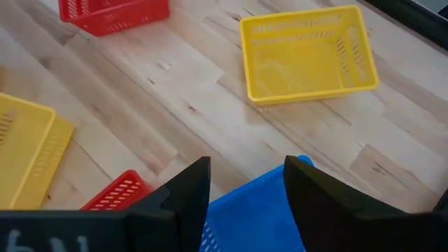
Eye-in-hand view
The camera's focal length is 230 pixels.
<question>Forward distance along the gripper's pointing direction, fingertips to the red basket at (103, 17)?
A: 19.1 in B: 10.1 in</question>
<answer>B</answer>
<question>How far into the scene is the blue basket at (249, 221), counting from the camera?
A: 11.3 in B: 7.2 in C: 4.6 in D: 2.9 in</question>
<answer>A</answer>
<question>Sideways and up-down adjustment to point the claw at the yellow basket at (309, 59)?
A: right 4.5 in and down 1.2 in B: right 4.5 in and up 1.2 in C: left 4.5 in and down 1.2 in D: left 4.5 in and up 1.2 in</question>
<answer>B</answer>
<question>Tell me whether the blue basket at (249, 221) sits left of the fingers.
A: No B: Yes</question>
<answer>A</answer>
<question>In the gripper frame, how far must I translate up or down so I'm aligned with the blue basket at (249, 221)?
A: down 6.2 in B: up 6.2 in</question>
<answer>A</answer>
<question>Using the camera on my hand, how far up or down is the red basket at (103, 17) from where I point?
A: up 3.5 in B: down 3.5 in</question>
<answer>A</answer>
<question>The yellow basket at (309, 59): how far in front of the fingers, along the direction the hand points?
A: 9.8 in B: 6.0 in</question>
<answer>A</answer>
<question>My fingers vs the red basket at (103, 17): how far apart, left to right?
A: right 7.2 in B: left 7.2 in</question>
<answer>B</answer>
